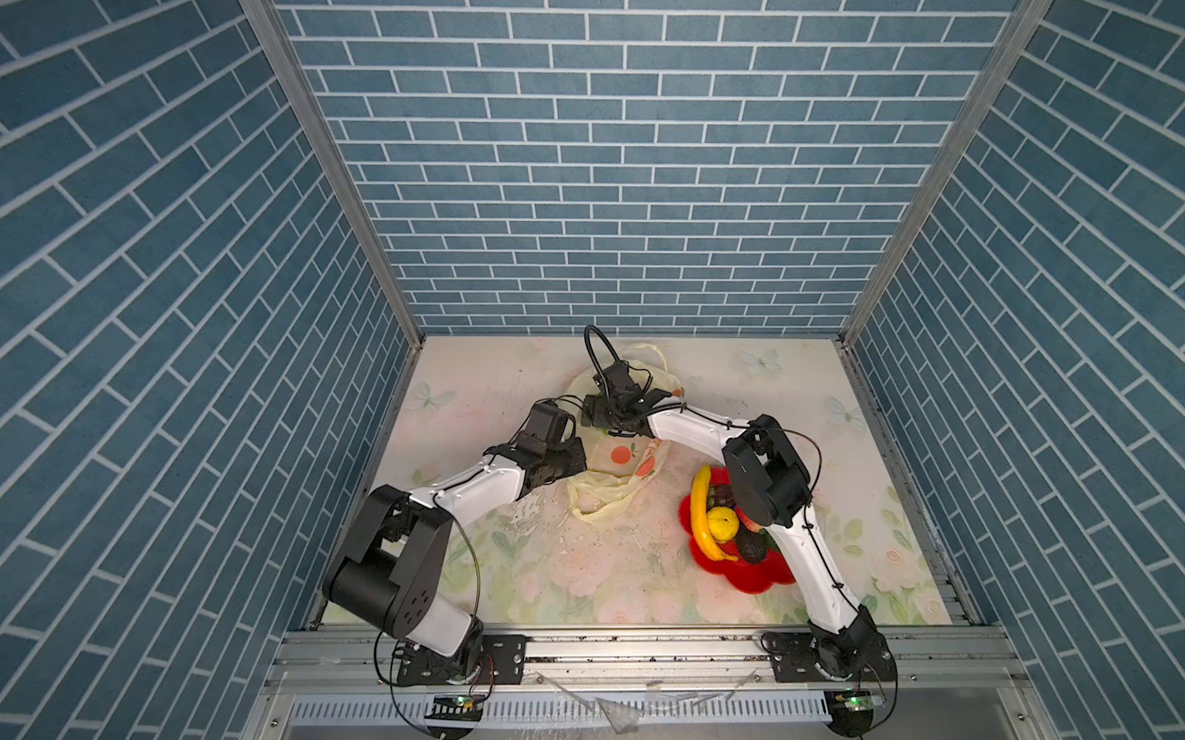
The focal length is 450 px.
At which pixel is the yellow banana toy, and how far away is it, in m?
(699, 491), 0.872 m
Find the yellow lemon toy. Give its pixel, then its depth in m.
(723, 523), 0.844 m
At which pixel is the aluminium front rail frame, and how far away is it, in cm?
(574, 686), 73.2 cm
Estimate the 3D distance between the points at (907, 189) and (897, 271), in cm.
19.3
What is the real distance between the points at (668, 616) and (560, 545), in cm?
23.6
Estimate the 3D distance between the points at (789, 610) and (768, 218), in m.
0.792
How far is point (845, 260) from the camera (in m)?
1.095
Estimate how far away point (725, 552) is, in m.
0.842
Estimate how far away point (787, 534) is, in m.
0.618
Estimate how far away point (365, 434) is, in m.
1.034
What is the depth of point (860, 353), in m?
1.238
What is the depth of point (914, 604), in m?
0.818
